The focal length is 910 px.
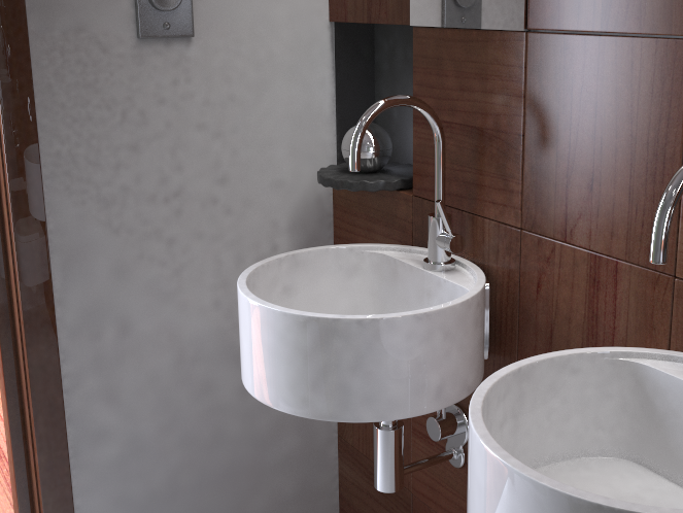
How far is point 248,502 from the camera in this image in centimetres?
210

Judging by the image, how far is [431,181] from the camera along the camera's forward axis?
66.2 inches

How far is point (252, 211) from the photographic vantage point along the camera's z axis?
6.34ft

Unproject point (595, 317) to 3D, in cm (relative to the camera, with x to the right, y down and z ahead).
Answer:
(38, 9, 136)

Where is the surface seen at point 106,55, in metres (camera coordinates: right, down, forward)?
(-0.43, -0.37, 1.71)

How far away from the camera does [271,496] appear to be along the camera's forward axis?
2126mm

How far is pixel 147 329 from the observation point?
1878 mm

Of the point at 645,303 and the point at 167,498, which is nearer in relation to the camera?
the point at 645,303

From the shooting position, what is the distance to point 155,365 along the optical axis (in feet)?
6.25

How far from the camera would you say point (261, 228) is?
1952mm

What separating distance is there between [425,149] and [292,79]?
1.26ft

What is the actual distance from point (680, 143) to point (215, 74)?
975 mm

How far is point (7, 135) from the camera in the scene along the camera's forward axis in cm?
166

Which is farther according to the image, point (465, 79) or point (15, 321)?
point (15, 321)

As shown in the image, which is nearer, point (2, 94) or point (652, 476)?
point (652, 476)

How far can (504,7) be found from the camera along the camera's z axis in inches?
55.9

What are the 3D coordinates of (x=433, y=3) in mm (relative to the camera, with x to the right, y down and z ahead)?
(161, -444, 1581)

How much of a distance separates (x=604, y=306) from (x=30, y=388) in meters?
1.09

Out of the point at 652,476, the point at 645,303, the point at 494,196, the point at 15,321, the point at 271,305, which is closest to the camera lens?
the point at 652,476

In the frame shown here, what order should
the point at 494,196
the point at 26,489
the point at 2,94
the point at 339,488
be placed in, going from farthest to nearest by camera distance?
1. the point at 339,488
2. the point at 26,489
3. the point at 2,94
4. the point at 494,196

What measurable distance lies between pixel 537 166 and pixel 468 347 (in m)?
0.31

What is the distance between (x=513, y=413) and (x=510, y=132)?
505 millimetres

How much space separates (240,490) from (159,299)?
0.50m
